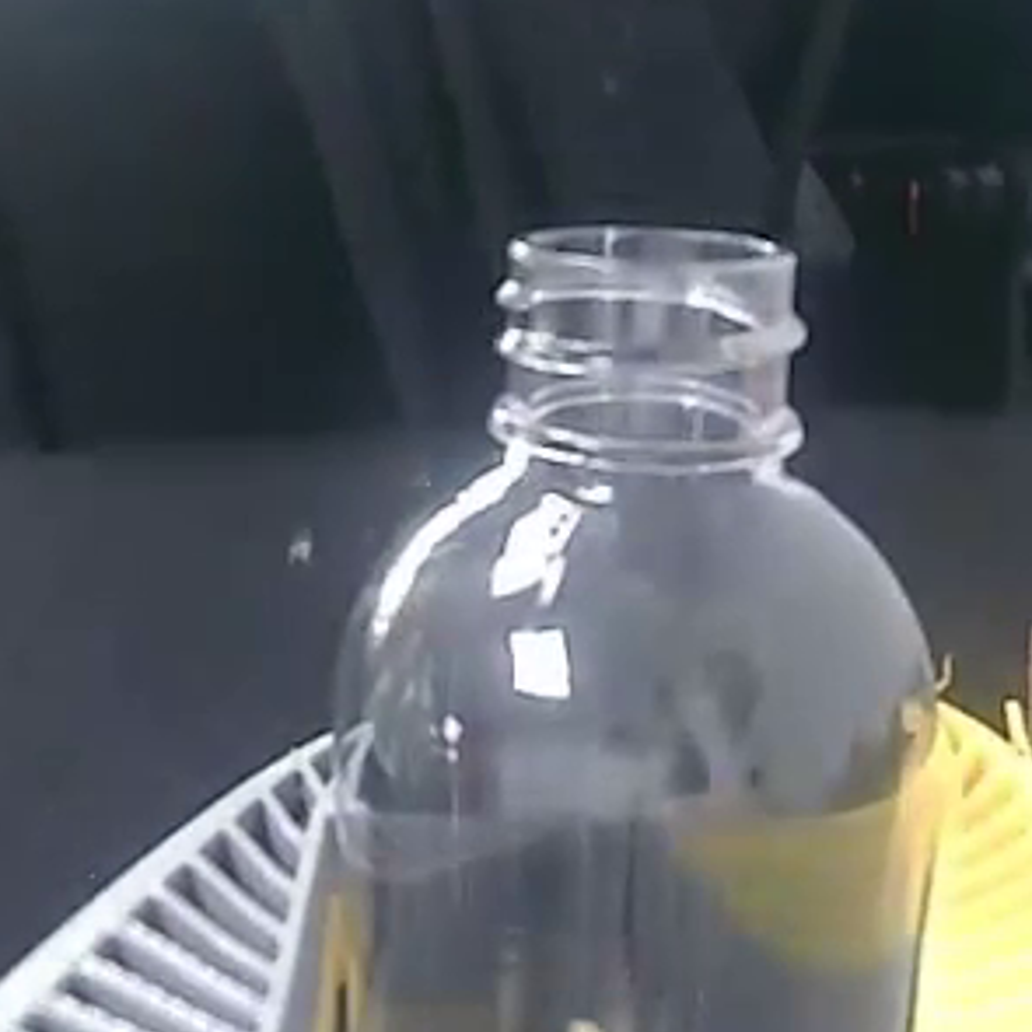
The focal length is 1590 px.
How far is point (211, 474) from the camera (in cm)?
47.6
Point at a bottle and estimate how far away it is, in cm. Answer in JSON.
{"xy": [634, 687], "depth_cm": 10.0}
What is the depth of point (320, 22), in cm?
57.6
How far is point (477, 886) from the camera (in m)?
0.100
